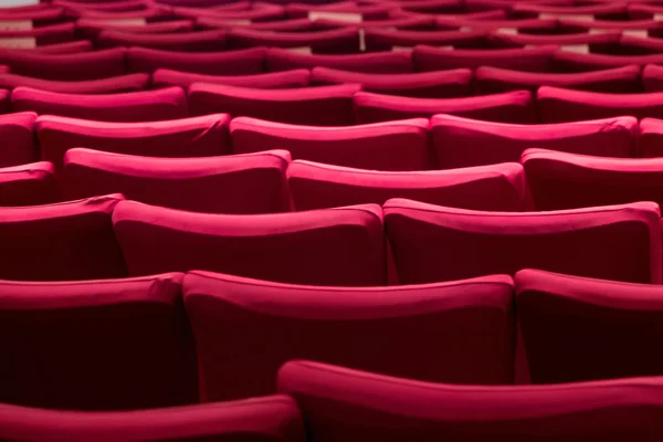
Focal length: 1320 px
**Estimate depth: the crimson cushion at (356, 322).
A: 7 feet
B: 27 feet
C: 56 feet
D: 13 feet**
A

